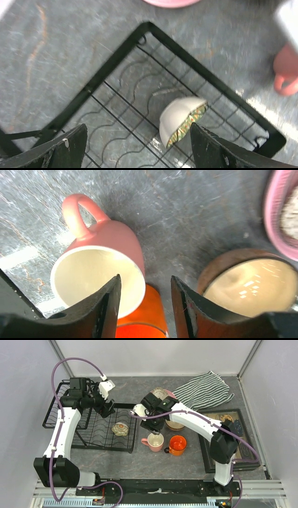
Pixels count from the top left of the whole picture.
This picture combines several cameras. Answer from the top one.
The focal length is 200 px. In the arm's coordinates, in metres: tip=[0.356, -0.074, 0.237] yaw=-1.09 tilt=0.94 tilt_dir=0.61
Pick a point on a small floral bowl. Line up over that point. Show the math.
Small floral bowl: at (180, 120)
Where the gripper would land: (158, 120)
Offset right in the image ≈ 0.034 m
Offset up in the image ≈ 0.001 m
Image right, in the arm's axes = (cos(yaw), sin(yaw)) = (cos(-1.09), sin(-1.09)) = (0.462, -0.887)
Image up, in the arm's axes = (-sin(yaw), cos(yaw)) = (0.887, 0.462)
Move = offset right × image right + offset up × image up = 0.034 × (0.462, -0.887) + 0.001 × (0.887, 0.462) = (0.017, -0.030) m
Target = tip + move = (0.356, -0.074) + (0.017, -0.030) = (0.373, -0.104) m
Length of the move = √(0.017² + (-0.030)²) = 0.034 m
Lined up before the move (within 0.02 m)? 0.034 ≥ 0.02, so no
